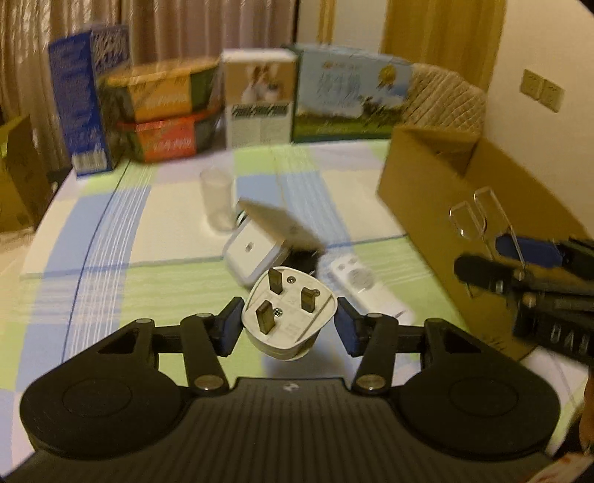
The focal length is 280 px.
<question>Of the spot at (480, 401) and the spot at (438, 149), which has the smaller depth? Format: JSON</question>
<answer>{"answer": "spot at (480, 401)"}</answer>
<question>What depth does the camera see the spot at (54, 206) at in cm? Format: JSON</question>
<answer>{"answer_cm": 36}</answer>
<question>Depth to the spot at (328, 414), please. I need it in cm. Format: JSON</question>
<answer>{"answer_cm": 5}</answer>
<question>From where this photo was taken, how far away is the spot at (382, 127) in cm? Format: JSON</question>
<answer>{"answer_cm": 59}</answer>
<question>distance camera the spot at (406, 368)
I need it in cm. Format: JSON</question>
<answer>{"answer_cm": 24}</answer>
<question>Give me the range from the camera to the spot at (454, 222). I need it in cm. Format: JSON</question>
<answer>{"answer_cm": 28}</answer>
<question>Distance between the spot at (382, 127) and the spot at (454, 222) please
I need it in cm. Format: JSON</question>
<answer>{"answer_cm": 39}</answer>
